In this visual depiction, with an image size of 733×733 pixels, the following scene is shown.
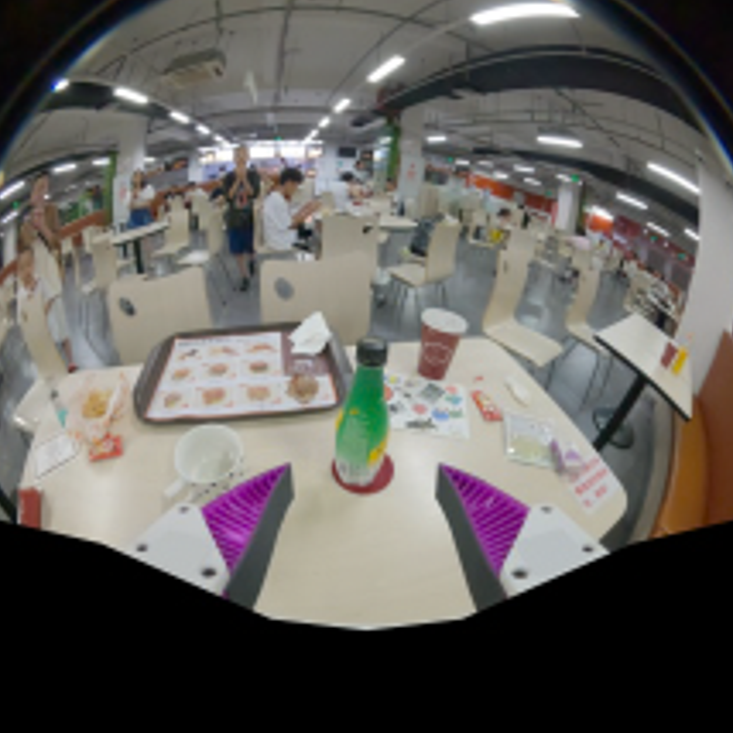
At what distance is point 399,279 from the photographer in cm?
202.3

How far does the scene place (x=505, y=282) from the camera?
1412 mm

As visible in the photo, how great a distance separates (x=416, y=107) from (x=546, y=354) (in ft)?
20.656

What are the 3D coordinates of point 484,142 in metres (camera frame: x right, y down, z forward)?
(2.974, -5.615, 5.449)

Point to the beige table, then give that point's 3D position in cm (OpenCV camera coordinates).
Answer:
(368, 553), at (0.2, 22.6, 31.1)

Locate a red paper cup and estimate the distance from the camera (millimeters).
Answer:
(440, 344), 552 millimeters

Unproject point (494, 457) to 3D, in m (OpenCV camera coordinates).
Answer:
(0.212, 0.152, 0.449)

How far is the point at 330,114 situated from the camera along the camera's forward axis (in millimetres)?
4831

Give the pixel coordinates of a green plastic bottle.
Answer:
(364, 419)

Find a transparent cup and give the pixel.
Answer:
[203, 460]

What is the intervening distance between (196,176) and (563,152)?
29.557 ft

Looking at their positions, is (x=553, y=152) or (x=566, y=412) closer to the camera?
(x=566, y=412)

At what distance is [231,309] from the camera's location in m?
2.426

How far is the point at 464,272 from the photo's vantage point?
3.887 meters

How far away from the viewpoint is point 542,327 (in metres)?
2.668

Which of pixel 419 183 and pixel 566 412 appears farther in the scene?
pixel 419 183

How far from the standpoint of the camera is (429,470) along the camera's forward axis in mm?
423

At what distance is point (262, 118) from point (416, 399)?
24.560 ft

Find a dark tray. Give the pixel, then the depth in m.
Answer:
(231, 381), 0.528 m

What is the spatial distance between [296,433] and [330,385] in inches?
5.06

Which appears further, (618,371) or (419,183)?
(419,183)

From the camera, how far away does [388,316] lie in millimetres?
2466
